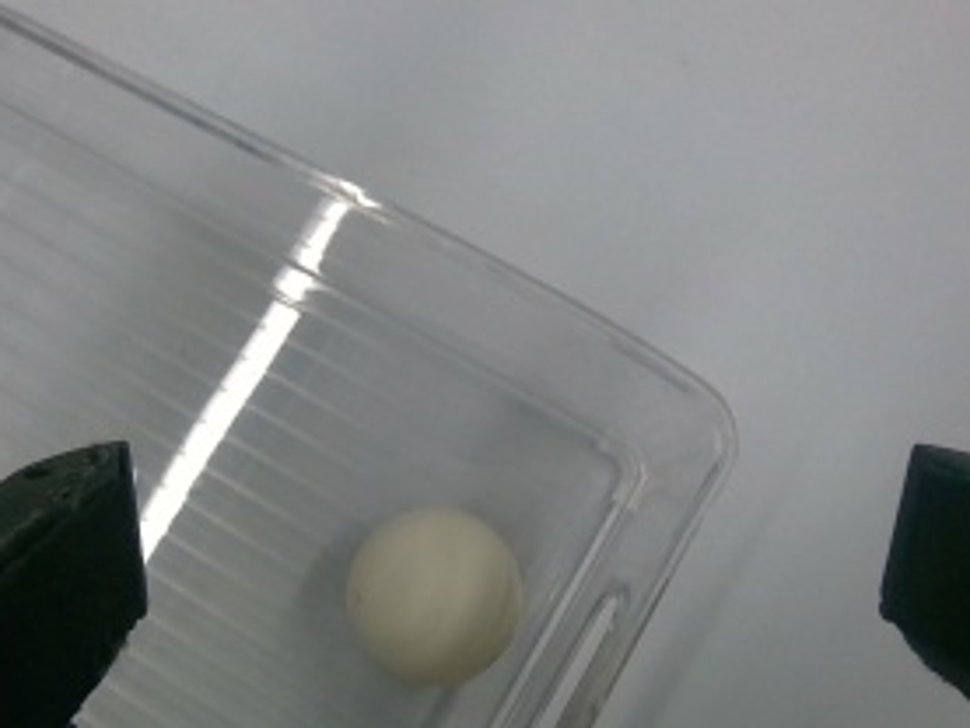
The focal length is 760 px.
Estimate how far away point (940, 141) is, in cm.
21.2
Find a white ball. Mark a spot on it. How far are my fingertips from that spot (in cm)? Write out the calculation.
Where the fingertips would meet: at (509, 470), depth ≈ 11.4 cm
White ball: at (432, 593), depth ≈ 19.8 cm
Ahead = object depth - fingertip depth = 19.8 - 11.4 = 8.4 cm
Right of the fingertips ≈ -1.3 cm
Down from the fingertips ≈ 3.8 cm
Total distance = √(ahead² + right² + down²) = √(8.4² + (-1.3)² + 3.8²) = 9.3 cm
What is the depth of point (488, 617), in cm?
20.0
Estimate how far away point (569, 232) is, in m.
0.216
